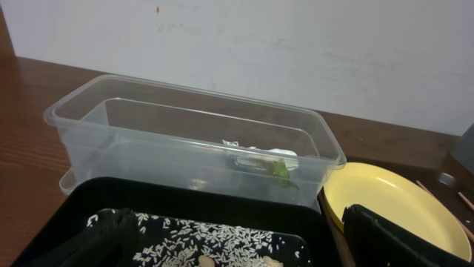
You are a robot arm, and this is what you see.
side-to-side offset of the plate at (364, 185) from fingertips
Use cm. Return JSON. Positive means left.
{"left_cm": -20.3}
How much more must the gripper move forward for its fingers to be level with the plate (cm)? Return JSON.
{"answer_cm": 24.0}
